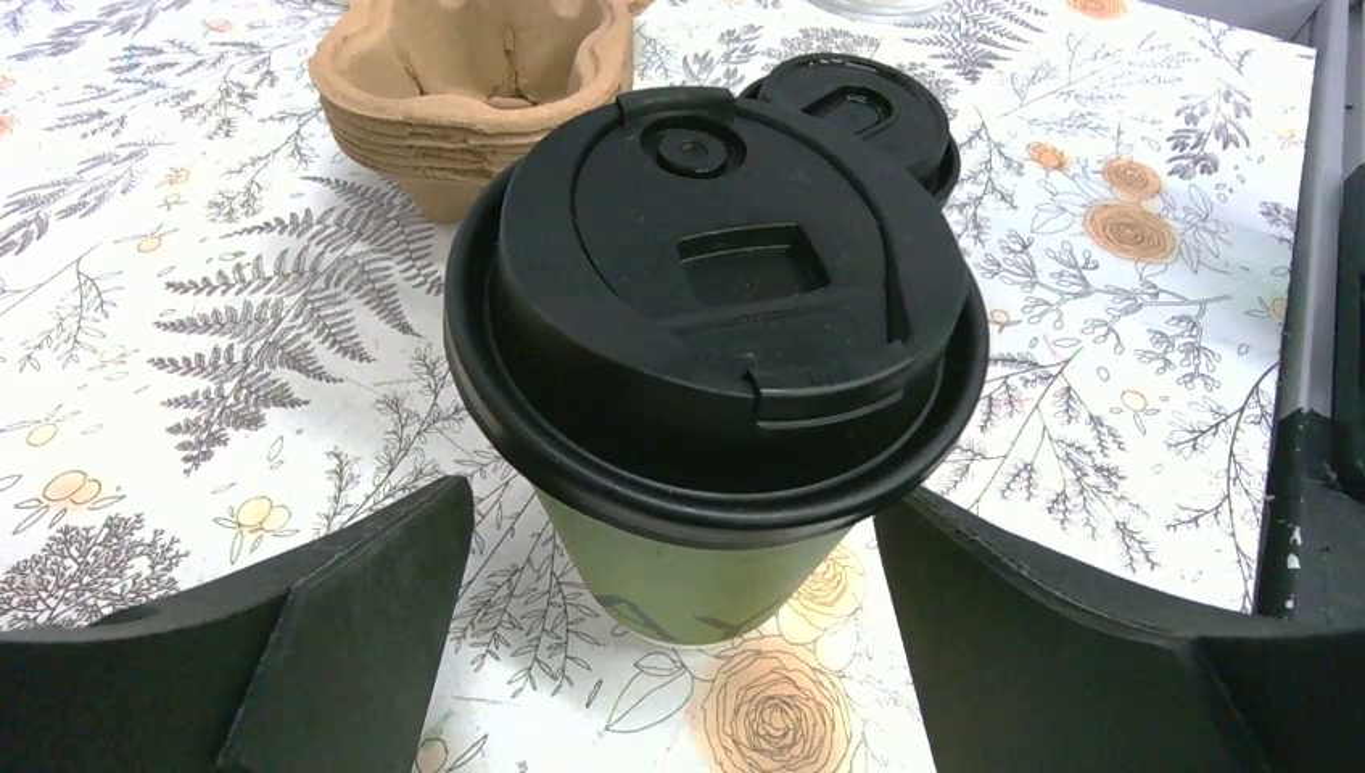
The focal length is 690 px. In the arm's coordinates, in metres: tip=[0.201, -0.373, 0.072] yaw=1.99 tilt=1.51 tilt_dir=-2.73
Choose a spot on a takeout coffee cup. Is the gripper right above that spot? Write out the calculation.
Takeout coffee cup: at (718, 313)
Spot straight below the gripper: (675, 481)
Error right in the image ≈ 0.004 m
Error up in the image ≈ -0.009 m, after correcting for the viewing angle (in raw pixels, the point is above the landing spot)
Image right, in the arm's axes = (cos(yaw), sin(yaw)) = (cos(1.99), sin(1.99)) = (-0.407, 0.913)
Image up, in the arm's axes = (-sin(yaw), cos(yaw)) = (-0.913, -0.407)
Move = error right × image right + error up × image up = 0.004 × (-0.407, 0.913) + (-0.009) × (-0.913, -0.407) = (0.007, 0.007) m
Goal = tip + move = (0.201, -0.373) + (0.007, 0.007) = (0.208, -0.366) m
Length of the move = √(0.007² + 0.007²) = 0.010 m
Lined up (within 0.02 m)? 0.010 < 0.02, so yes
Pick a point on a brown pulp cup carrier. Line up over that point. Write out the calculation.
Brown pulp cup carrier: at (400, 71)
Spot straight below the gripper: (675, 481)
Error right in the image ≈ -0.105 m
Error up in the image ≈ 0.176 m
Image right, in the arm's axes = (cos(yaw), sin(yaw)) = (cos(1.99), sin(1.99)) = (-0.407, 0.913)
Image up, in the arm's axes = (-sin(yaw), cos(yaw)) = (-0.913, -0.407)
Move = error right × image right + error up × image up = -0.105 × (-0.407, 0.913) + 0.176 × (-0.913, -0.407) = (-0.118, -0.167) m
Goal = tip + move = (0.201, -0.373) + (-0.118, -0.167) = (0.083, -0.540) m
Length of the move = √((-0.118)² + (-0.167)²) = 0.204 m
Lined up before the move (within 0.02 m)? 0.204 ≥ 0.02, so no
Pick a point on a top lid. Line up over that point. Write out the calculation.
Top lid: at (855, 92)
Spot straight below the gripper: (675, 481)
Error right in the image ≈ 0.067 m
Error up in the image ≈ 0.174 m
Image right, in the arm's axes = (cos(yaw), sin(yaw)) = (cos(1.99), sin(1.99)) = (-0.407, 0.913)
Image up, in the arm's axes = (-sin(yaw), cos(yaw)) = (-0.913, -0.407)
Move = error right × image right + error up × image up = 0.067 × (-0.407, 0.913) + 0.174 × (-0.913, -0.407) = (-0.186, -0.010) m
Goal = tip + move = (0.201, -0.373) + (-0.186, -0.010) = (0.015, -0.383) m
Length of the move = √((-0.186)² + (-0.010)²) = 0.186 m
Lined up before the move (within 0.02 m)? 0.186 ≥ 0.02, so no
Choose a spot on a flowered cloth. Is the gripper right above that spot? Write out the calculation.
Flowered cloth: at (229, 409)
Spot straight below the gripper: (675, 481)
Error right in the image ≈ -0.147 m
Error up in the image ≈ 0.058 m
Image right, in the arm's axes = (cos(yaw), sin(yaw)) = (cos(1.99), sin(1.99)) = (-0.407, 0.913)
Image up, in the arm's axes = (-sin(yaw), cos(yaw)) = (-0.913, -0.407)
Move = error right × image right + error up × image up = -0.147 × (-0.407, 0.913) + 0.058 × (-0.913, -0.407) = (0.007, -0.158) m
Goal = tip + move = (0.201, -0.373) + (0.007, -0.158) = (0.208, -0.531) m
Length of the move = √(0.007² + (-0.158)²) = 0.158 m
Lined up (within 0.02 m)? 0.158 ≥ 0.02, so no
